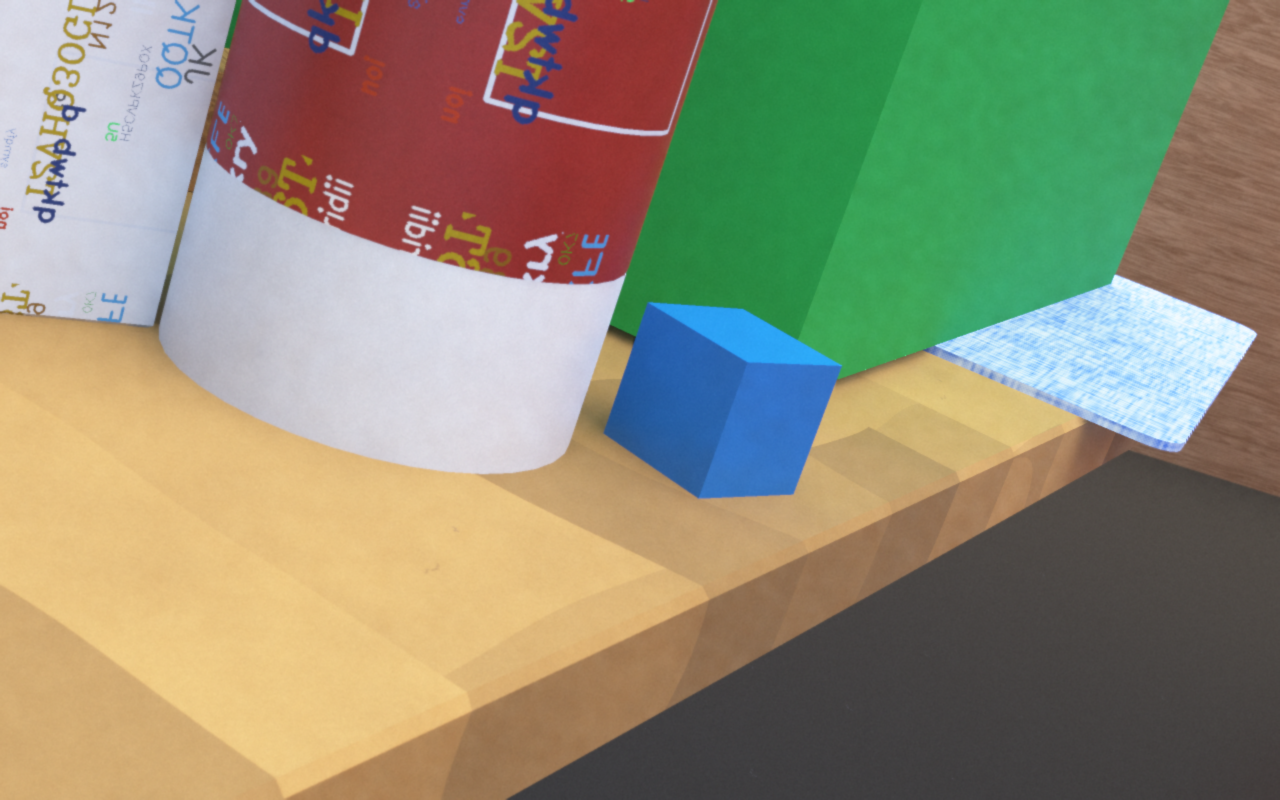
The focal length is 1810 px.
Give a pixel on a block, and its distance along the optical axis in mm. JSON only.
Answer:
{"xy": [720, 401], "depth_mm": 372}

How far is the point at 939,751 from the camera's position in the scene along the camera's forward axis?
7.801ft

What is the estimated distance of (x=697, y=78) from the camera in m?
0.451

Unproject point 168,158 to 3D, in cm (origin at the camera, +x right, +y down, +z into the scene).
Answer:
(-9.2, -4.7, 35.2)

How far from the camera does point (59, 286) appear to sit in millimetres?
351

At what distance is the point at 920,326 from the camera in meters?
0.547

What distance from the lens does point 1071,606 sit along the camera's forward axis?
3.092 metres

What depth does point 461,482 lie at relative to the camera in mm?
342

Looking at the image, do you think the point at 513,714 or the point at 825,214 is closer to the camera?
the point at 513,714

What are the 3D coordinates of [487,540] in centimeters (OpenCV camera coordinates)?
(-2.7, 2.5, 32.0)

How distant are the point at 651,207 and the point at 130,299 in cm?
14.8

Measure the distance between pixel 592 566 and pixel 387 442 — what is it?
0.153 ft

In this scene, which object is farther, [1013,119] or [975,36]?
[1013,119]

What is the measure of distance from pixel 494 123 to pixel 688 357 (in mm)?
79

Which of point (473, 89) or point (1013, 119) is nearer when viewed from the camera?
point (473, 89)

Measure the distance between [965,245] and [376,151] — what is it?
27.4 centimetres

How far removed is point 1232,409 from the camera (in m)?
4.259

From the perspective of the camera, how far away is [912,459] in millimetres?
455
